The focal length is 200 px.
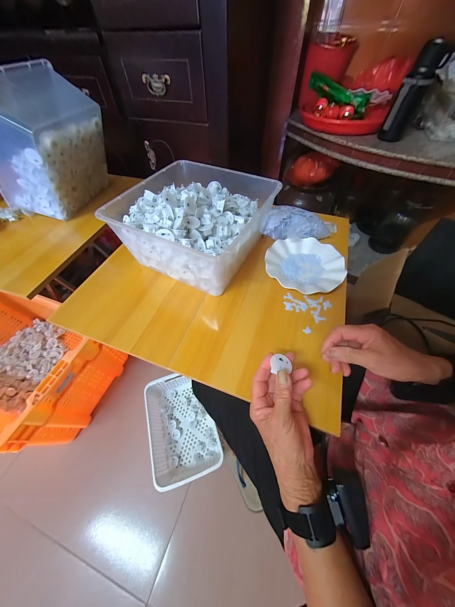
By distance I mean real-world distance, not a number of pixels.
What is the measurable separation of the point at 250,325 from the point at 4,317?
1.093m

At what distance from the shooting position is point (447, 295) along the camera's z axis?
23.63 inches

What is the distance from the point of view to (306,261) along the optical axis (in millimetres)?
510

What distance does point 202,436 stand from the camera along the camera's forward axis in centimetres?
72.1

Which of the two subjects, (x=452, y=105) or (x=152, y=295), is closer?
(x=152, y=295)

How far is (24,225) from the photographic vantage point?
654 millimetres

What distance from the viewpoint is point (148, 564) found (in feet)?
2.200

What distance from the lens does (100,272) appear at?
1.563 ft

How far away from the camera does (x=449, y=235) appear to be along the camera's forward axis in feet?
1.756

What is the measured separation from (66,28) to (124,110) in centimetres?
21.7

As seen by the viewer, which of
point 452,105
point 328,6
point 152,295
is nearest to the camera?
point 152,295

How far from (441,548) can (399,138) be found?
3.624 feet

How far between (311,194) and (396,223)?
0.473 m

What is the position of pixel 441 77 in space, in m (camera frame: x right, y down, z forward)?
(0.729, -0.771, 0.685)

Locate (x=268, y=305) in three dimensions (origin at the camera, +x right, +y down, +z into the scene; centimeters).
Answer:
(9.0, 0.4, 43.9)

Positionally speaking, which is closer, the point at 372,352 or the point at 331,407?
the point at 372,352

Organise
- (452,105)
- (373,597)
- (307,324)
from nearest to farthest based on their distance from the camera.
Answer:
(373,597), (307,324), (452,105)

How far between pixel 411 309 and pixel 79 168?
1.131 meters

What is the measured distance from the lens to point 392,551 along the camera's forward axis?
0.669 ft

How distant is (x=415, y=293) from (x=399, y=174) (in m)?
0.430

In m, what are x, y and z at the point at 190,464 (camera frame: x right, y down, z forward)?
(-0.123, 0.534, 0.666)

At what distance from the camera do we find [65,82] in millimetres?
543
